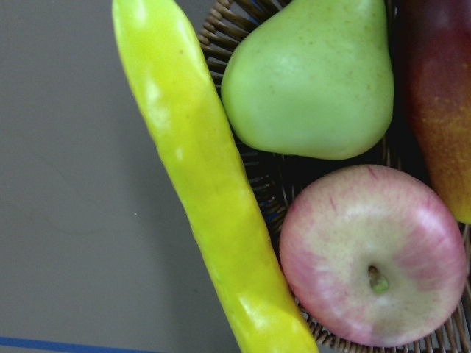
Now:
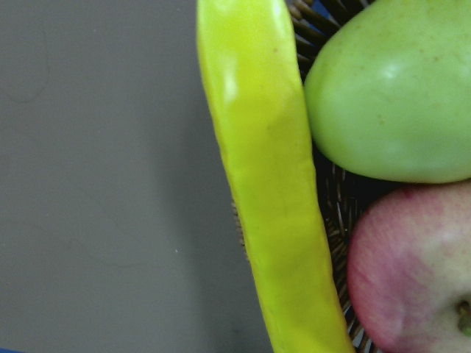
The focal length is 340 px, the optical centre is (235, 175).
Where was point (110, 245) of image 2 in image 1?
[69, 212]
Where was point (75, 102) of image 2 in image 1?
[33, 70]
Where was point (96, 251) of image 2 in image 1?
[56, 219]
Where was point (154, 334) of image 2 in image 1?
[115, 301]
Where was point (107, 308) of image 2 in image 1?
[68, 278]
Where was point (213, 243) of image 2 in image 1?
[168, 202]
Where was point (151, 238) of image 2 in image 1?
[110, 202]
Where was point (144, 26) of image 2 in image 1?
out of view
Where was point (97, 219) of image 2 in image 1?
[57, 186]
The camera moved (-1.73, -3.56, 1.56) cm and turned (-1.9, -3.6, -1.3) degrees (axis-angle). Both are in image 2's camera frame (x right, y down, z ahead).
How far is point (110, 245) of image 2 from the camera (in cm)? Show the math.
In image 1: (69, 212)
Lens distortion: small
With the camera's turn undone = (69, 212) rotated by (1.9, 3.6, 1.3) degrees = (94, 196)
Disparity in y = 196 - 245 = -49 px
Pixels from centre = 196 - 175 = 21 px
Depth = (focal length * move down - pixels from centre * move ahead) / disparity = (340 * (-3.56) - 21 * 1.56) / (-49) = (-1210.4 - 32.76) / (-49) = -1243.16 / (-49) = 25.4 cm
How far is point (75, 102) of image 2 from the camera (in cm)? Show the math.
In image 1: (33, 70)
Lens distortion: small
With the camera's turn undone = (33, 70) rotated by (1.9, 3.6, 1.3) degrees = (61, 57)
Disparity in y = 57 - 102 = -45 px
Pixels from centre = 57 - 175 = -118 px
Depth = (focal length * move down - pixels from centre * move ahead) / disparity = (340 * (-3.56) - (-118) * 1.56) / (-45) = (-1210.4 - (-184.08)) / (-45) = -1026.32 / (-45) = 22.8 cm
